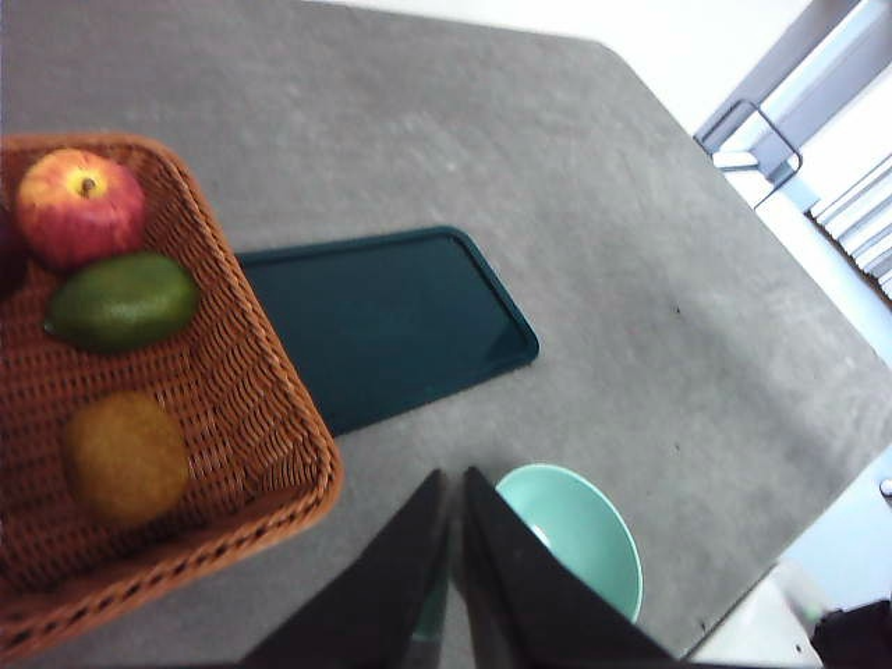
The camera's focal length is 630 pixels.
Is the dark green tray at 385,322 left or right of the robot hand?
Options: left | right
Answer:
left
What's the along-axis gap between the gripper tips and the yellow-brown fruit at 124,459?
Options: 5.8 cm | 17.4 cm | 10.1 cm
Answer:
17.4 cm
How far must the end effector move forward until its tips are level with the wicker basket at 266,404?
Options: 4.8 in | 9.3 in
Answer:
9.3 in
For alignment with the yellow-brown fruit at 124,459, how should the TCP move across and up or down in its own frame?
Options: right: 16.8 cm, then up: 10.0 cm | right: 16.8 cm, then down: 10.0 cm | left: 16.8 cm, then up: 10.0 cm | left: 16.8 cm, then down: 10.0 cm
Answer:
left: 16.8 cm, then down: 10.0 cm
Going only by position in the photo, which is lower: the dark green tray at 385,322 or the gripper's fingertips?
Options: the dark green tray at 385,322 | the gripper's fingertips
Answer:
the gripper's fingertips
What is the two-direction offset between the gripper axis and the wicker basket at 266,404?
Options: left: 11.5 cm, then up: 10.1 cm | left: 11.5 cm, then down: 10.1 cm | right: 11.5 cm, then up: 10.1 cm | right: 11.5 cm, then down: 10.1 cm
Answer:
left: 11.5 cm, then down: 10.1 cm
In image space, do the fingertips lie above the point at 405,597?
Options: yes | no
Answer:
yes
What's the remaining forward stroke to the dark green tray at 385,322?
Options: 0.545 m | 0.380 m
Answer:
0.380 m
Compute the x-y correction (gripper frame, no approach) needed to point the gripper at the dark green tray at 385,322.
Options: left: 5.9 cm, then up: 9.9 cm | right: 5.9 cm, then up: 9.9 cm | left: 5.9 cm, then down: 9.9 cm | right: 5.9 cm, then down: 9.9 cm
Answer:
left: 5.9 cm, then down: 9.9 cm
